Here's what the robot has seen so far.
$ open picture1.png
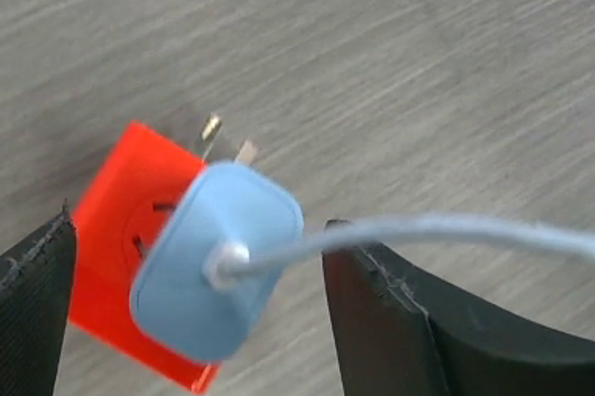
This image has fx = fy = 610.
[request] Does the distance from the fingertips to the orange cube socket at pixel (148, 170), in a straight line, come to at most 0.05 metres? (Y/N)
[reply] Y
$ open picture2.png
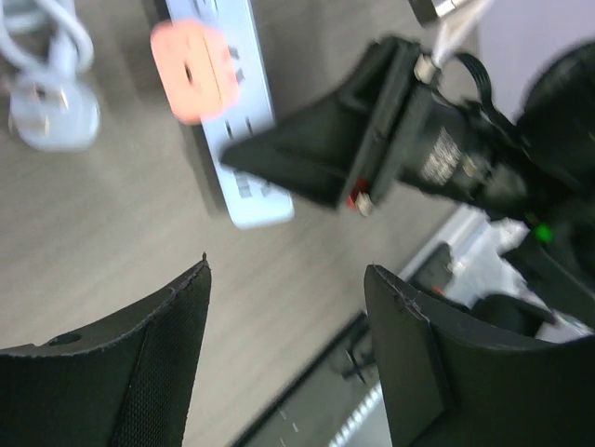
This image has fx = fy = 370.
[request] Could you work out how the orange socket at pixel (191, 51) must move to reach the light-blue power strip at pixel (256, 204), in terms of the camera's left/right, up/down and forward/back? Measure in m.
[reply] Right: 0.022 metres, down: 0.066 metres, forward: 0.077 metres
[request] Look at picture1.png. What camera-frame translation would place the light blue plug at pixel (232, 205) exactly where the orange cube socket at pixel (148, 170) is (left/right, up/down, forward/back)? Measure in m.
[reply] Left: 0.023 metres, up: 0.007 metres, forward: 0.041 metres
